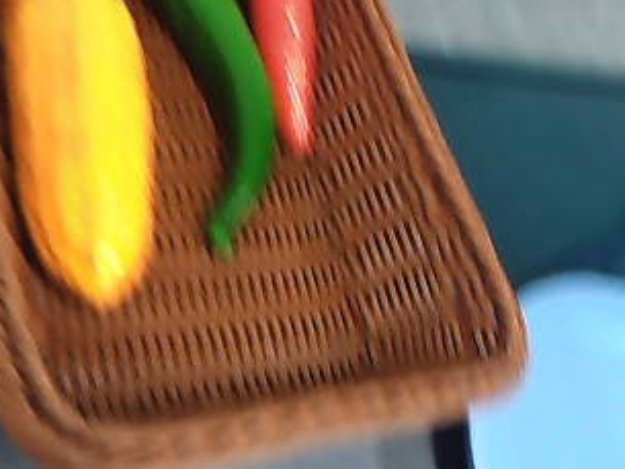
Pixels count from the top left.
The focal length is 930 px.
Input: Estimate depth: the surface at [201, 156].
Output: approx. 40.1 cm
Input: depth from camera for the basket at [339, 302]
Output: approx. 39.3 cm
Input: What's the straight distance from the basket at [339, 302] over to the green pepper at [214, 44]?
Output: approx. 12.1 cm
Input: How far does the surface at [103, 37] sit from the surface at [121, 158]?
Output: approx. 5.2 cm
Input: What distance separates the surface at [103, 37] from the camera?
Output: approx. 34.8 cm
